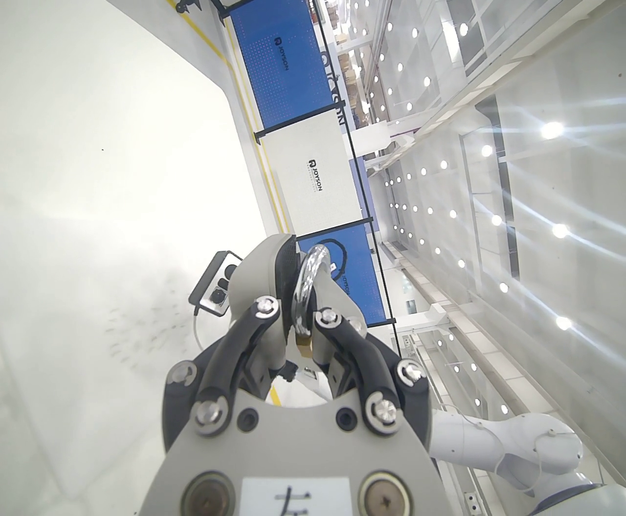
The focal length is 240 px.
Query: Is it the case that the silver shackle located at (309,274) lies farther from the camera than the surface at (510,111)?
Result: Nope
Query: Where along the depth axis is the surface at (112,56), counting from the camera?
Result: 24.7 cm
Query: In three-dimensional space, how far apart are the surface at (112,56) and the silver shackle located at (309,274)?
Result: 35.9 cm
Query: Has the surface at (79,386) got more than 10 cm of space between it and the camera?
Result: Yep
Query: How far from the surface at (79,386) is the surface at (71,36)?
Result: 32.8 cm
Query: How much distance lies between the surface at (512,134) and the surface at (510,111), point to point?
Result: 30.0 cm
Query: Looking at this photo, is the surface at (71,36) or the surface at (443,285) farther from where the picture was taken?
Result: The surface at (443,285)
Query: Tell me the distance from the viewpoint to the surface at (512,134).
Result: 298.4 cm
